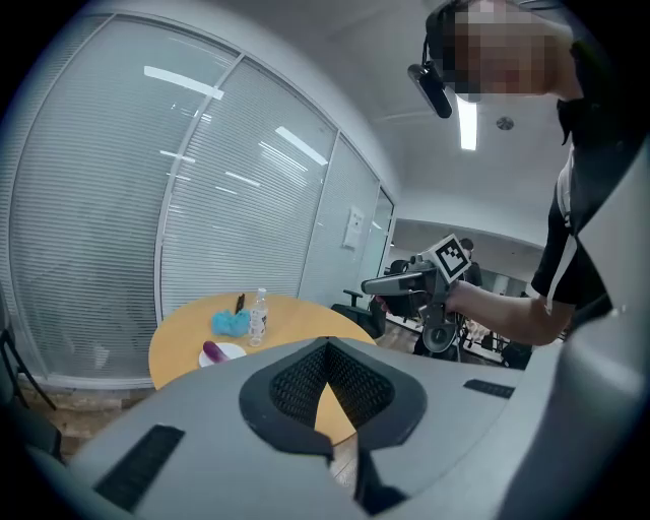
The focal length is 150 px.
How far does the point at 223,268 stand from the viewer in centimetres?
90.1

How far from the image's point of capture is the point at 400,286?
0.766 feet

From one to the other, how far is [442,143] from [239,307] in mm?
3629

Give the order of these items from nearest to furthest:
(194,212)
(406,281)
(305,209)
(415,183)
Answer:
1. (406,281)
2. (194,212)
3. (305,209)
4. (415,183)

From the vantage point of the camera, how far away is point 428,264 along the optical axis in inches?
9.31

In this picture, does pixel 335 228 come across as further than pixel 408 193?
No

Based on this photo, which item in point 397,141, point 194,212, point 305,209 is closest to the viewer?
point 194,212

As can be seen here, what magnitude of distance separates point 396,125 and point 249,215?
101.61 inches

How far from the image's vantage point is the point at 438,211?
254.8cm

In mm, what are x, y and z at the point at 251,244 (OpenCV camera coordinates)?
(-521, -109, 1013)

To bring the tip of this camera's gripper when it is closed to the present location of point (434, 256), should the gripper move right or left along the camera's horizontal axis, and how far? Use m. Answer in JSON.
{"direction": "right", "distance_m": 0.168}

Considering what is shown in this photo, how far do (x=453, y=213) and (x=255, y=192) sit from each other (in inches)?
129.25

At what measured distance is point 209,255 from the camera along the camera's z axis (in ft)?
2.69

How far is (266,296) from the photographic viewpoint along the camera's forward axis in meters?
1.06

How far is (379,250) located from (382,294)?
2.70 meters

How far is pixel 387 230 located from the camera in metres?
2.90

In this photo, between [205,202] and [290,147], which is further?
[290,147]

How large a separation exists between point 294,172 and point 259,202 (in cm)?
39.0

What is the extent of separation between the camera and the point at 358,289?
7.857 ft

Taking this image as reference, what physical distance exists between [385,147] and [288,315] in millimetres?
2834

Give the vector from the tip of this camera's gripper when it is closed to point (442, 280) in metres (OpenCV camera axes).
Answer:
(0.181, -0.019, 0.103)

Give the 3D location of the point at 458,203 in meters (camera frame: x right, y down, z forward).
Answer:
(2.572, -1.088, 2.324)

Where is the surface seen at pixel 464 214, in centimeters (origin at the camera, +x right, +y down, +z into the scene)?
(262.4, -85.0, 225.0)

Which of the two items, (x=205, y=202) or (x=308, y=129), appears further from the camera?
(x=308, y=129)

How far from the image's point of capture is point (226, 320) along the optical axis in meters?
0.57

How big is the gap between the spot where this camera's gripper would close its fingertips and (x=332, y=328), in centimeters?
77.9

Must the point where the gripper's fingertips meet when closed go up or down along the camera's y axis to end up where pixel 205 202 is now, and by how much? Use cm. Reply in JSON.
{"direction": "up", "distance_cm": 38.9}
